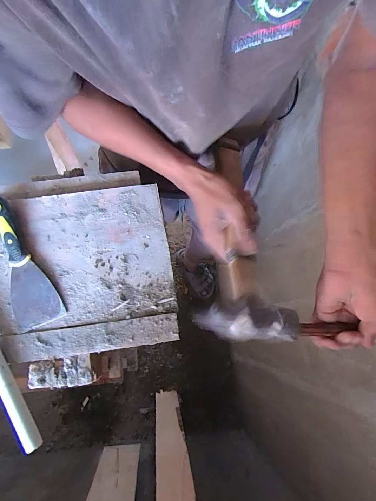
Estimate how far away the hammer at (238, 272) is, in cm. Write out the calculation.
Edge pixels: (236, 150), (211, 332)
True size across the view ≈ 23.8 cm
Apparent size = sqrt((236 - 211)^2 + (332 - 150)^2) = 184 px
Focal length ≈ 260 px
Distance = focal length * true size / apparent size = 260 * 23.8 / 184 = 33.6 cm
